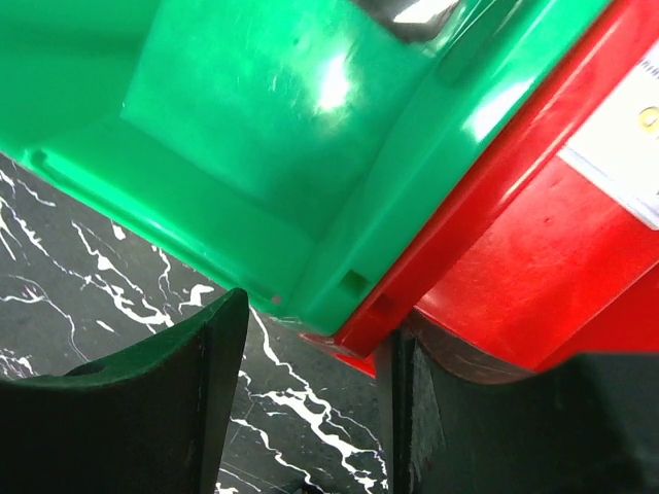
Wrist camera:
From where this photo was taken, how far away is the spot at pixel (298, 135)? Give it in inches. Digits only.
6
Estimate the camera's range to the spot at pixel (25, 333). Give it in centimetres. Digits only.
23
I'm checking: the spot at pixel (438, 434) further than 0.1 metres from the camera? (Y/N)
N
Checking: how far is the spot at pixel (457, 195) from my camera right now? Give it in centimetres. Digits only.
9
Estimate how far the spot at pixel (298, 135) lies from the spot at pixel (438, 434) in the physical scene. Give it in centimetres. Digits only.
12
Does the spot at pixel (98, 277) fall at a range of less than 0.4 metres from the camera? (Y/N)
Y
